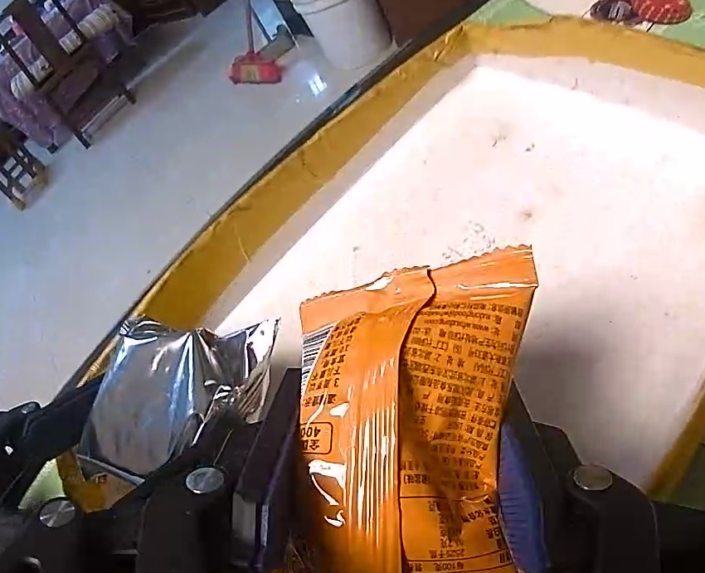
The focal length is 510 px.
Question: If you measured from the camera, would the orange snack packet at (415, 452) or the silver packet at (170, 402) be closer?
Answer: the orange snack packet

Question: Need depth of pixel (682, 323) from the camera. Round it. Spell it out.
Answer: fifteen centimetres

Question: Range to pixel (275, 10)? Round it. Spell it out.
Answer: two hundred thirty-one centimetres

